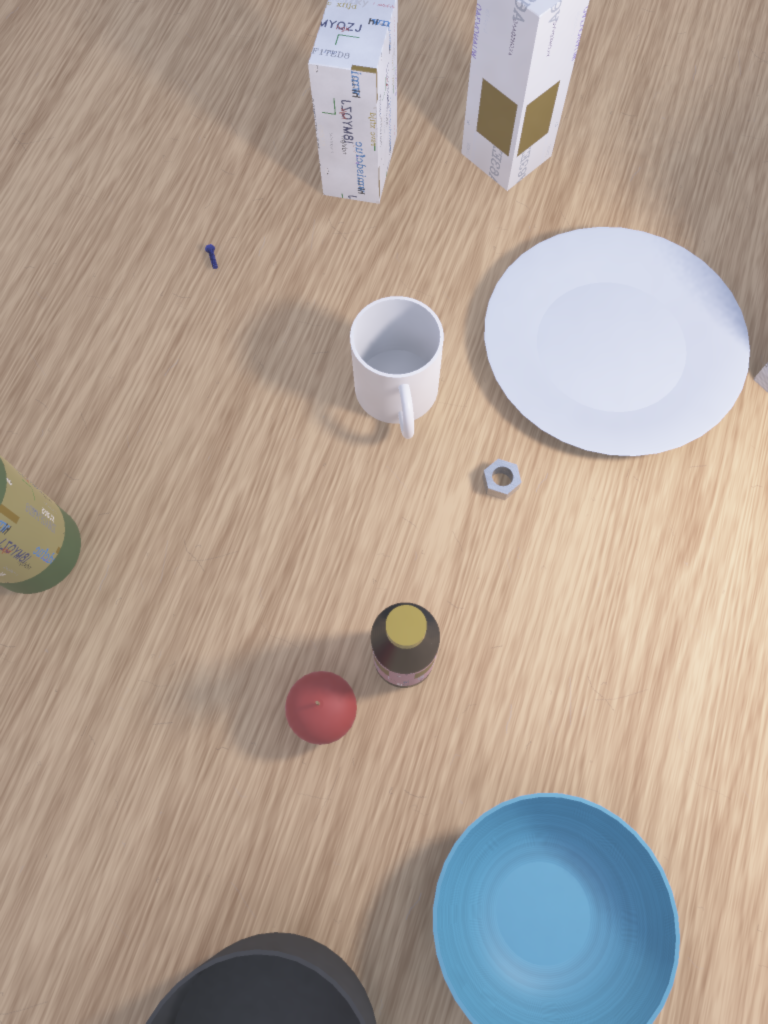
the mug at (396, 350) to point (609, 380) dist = 21.7 centimetres
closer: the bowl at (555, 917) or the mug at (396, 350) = the bowl
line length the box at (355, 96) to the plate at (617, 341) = 34.9 centimetres
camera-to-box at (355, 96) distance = 75.7 centimetres
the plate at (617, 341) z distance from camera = 82.2 centimetres
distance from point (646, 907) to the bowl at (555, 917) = 7.2 centimetres
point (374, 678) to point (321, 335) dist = 35.6 centimetres
